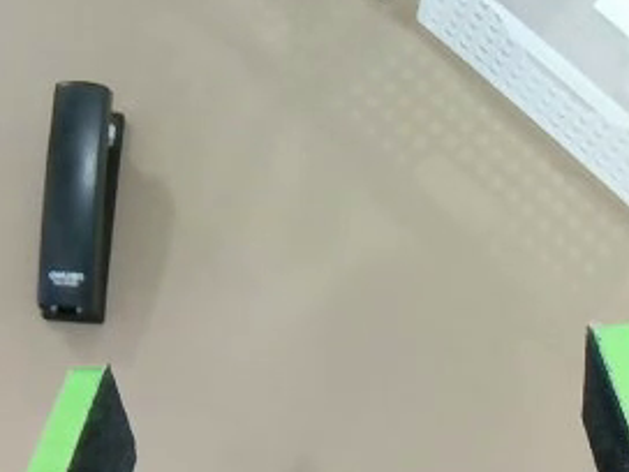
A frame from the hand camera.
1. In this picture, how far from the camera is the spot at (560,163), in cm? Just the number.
49.1
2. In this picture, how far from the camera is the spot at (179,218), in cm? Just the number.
45.0
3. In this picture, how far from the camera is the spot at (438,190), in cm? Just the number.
47.5
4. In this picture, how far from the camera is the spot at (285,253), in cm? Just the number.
45.1
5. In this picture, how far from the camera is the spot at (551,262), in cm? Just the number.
47.0
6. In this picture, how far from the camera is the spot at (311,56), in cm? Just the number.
49.2
